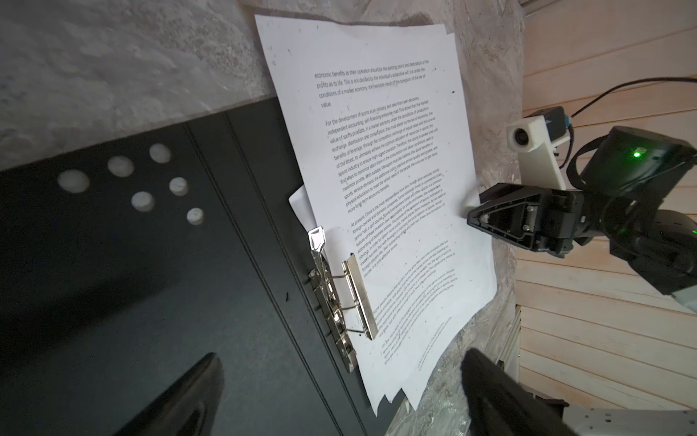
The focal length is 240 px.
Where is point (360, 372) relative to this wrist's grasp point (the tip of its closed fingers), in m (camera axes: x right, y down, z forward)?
(0.018, 0.074, 0.124)

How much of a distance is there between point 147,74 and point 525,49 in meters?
0.776

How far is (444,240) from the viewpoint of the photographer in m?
0.315

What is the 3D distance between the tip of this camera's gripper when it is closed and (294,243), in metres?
0.083

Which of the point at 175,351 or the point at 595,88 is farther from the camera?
the point at 595,88

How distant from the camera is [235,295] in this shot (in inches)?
5.39

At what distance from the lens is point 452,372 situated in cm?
38.4

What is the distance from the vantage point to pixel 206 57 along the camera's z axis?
119mm

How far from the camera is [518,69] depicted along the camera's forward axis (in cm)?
51.5

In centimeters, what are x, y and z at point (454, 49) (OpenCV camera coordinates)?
(14.0, -20.2, 30.1)

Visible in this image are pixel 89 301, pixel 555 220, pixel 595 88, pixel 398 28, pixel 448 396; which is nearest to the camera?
pixel 89 301

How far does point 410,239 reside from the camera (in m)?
0.258

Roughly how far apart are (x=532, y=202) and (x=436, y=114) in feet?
0.464

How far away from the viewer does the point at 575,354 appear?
681 mm

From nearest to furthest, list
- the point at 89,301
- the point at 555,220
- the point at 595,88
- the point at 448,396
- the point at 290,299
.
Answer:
1. the point at 89,301
2. the point at 290,299
3. the point at 555,220
4. the point at 448,396
5. the point at 595,88

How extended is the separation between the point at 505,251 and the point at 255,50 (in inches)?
24.38

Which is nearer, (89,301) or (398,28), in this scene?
(89,301)

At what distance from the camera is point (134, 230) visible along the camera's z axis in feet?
0.343

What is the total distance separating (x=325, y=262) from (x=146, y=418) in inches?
4.84

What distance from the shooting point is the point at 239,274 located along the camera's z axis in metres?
0.138

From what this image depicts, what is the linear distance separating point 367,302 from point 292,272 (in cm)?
6.2

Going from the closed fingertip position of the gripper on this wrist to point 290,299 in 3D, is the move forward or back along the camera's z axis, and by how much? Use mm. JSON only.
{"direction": "forward", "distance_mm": 68}

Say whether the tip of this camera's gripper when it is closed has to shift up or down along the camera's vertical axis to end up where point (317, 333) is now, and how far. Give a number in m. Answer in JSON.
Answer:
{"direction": "down", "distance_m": 0.025}

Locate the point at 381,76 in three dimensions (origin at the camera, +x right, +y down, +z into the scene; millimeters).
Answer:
(35, -119, 209)

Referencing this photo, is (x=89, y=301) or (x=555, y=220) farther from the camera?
(x=555, y=220)

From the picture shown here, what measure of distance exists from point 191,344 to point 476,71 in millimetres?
446

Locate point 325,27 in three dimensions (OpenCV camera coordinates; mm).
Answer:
(-11, -125, 165)
